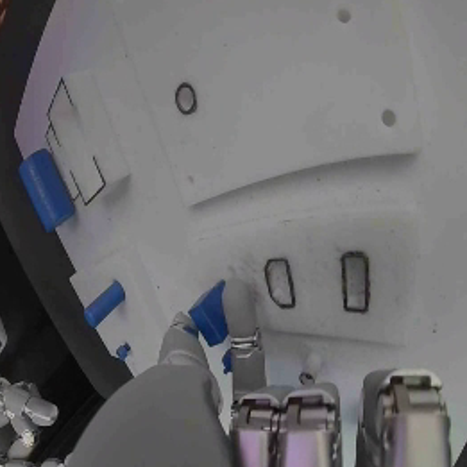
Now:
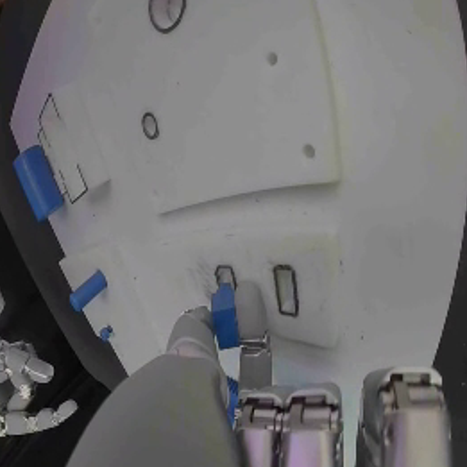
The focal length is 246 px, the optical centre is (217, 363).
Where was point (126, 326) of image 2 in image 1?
[146, 342]
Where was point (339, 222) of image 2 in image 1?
[415, 200]
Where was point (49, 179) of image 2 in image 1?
[58, 184]
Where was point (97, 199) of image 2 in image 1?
[114, 200]
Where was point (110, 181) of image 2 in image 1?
[130, 176]
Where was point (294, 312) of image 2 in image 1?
[363, 307]
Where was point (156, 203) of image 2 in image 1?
[191, 190]
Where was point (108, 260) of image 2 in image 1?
[126, 268]
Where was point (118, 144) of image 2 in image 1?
[142, 130]
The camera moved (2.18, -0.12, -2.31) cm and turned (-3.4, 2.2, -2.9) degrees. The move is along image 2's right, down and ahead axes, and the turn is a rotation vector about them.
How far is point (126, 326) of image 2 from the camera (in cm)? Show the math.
Same point in image 1: (146, 342)
Lens distortion: too large to triangulate
Depth ≈ 25.0 cm
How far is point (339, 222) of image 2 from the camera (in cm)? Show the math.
Same point in image 1: (415, 200)
Lens distortion: too large to triangulate
Depth ≈ 8.6 cm
